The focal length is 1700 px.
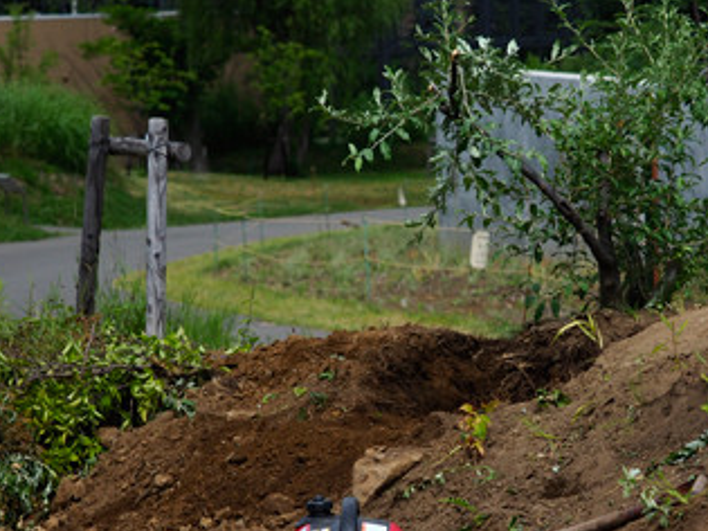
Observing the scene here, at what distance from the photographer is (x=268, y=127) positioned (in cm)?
3750

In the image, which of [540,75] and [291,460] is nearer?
[291,460]

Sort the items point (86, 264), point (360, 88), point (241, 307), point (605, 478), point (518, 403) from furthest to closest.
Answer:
point (360, 88) > point (241, 307) > point (86, 264) > point (518, 403) > point (605, 478)

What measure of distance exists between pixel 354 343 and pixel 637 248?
168 centimetres

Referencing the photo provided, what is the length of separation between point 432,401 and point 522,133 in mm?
8731

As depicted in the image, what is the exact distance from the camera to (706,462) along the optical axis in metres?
6.86

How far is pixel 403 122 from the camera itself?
8.71 meters

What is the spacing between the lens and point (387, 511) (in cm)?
782

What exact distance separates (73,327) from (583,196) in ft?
11.2

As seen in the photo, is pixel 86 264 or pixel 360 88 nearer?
pixel 86 264

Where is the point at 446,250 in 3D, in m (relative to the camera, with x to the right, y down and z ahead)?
(1.05, -0.17, 19.34)

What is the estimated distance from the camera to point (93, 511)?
8.50 m

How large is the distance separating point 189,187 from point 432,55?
849 inches

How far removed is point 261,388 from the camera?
9.40 metres

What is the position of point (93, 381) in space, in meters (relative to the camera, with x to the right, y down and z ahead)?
(-1.43, 0.64, 9.41)

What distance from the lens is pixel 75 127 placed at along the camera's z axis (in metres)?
26.9

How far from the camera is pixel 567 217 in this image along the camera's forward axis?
9013 mm

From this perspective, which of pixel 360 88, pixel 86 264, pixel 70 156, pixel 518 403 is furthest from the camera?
pixel 360 88

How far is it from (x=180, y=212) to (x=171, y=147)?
52.8 ft

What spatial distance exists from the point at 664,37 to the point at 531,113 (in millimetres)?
835

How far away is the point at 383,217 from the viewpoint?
2649cm

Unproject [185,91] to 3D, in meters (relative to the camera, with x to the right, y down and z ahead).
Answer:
(-3.42, -3.54, 34.81)

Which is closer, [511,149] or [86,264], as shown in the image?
[511,149]
